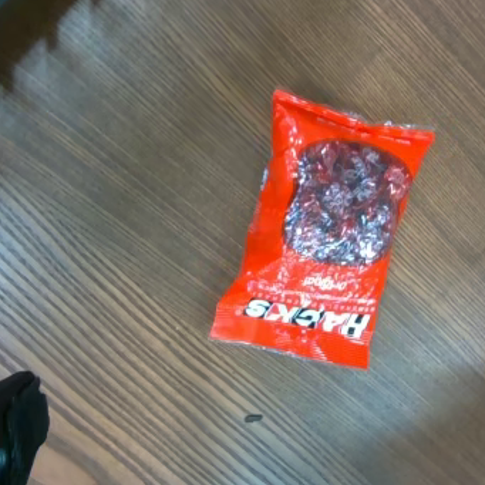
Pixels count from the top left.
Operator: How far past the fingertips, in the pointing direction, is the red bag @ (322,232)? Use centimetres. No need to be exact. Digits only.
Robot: 18
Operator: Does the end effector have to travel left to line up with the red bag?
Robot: No
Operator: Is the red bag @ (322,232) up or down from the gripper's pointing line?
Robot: down
